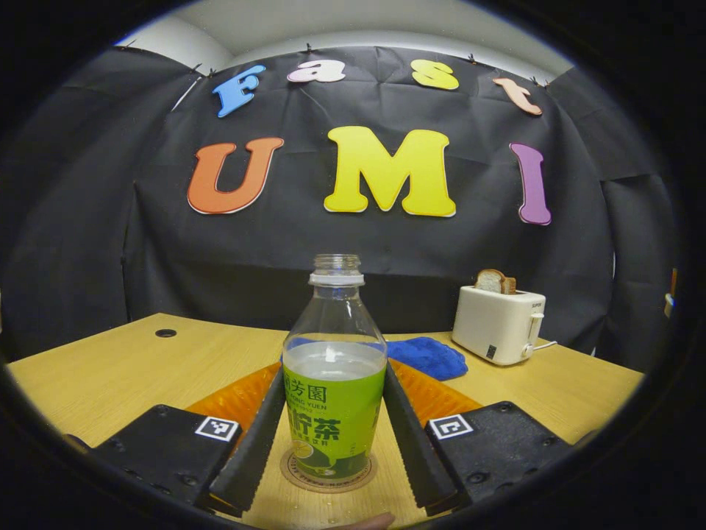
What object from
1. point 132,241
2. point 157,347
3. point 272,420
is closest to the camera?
point 272,420

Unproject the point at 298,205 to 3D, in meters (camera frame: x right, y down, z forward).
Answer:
(-0.124, -0.160, 0.516)

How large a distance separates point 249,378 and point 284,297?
0.422 meters

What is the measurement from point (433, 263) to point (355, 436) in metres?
0.479

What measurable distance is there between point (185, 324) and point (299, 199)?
457mm

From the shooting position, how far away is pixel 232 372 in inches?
11.42

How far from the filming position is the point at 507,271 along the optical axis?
539 millimetres

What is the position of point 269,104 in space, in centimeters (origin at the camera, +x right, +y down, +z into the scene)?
(-25.5, -59.7, 55.2)

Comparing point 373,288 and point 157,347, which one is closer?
point 157,347

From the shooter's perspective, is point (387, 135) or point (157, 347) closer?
point (157, 347)

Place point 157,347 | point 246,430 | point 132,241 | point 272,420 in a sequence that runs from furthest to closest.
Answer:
point 132,241, point 157,347, point 272,420, point 246,430

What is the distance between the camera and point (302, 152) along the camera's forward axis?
0.529 m

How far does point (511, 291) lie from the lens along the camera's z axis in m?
0.400

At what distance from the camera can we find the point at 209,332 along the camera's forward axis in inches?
17.24

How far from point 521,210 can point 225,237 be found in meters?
0.791

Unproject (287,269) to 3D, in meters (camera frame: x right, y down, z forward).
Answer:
(-0.146, 0.012, 0.508)

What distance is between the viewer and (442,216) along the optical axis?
0.525m

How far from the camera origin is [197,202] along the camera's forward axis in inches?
20.33

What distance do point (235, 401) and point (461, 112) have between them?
88.9cm

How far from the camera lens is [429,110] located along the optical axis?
537 millimetres

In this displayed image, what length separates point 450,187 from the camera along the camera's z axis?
529 millimetres

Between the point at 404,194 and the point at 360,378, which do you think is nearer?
the point at 360,378

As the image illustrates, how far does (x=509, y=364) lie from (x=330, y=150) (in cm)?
67.6
